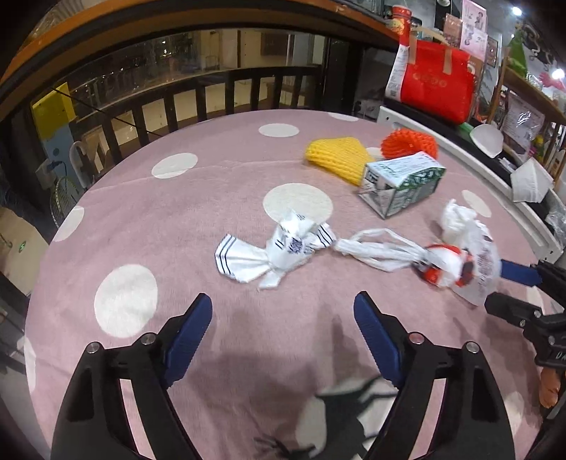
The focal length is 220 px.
Question: Which one's further back, the point at <350, 252> or the point at <424, 144>?
Answer: point at <424, 144>

Question: I'd like the distance from the camera to the point at <218, 87>. Answer in metres.
Answer: 0.764

Question: Work out how far the point at <287, 274> is from the camera's viewpoint. Answer in metres.
Answer: 0.166

Question: Depth check: is the point at <348, 308> in front of the point at <359, 146> from the camera's point of view?
Answer: Yes.

Question: Estimate the camera's range to the point at <111, 217>. Answer in metres.
Answer: 0.196

Question: The point at <348, 308> and the point at <111, 217>: distance, in metres?
Answer: 0.266

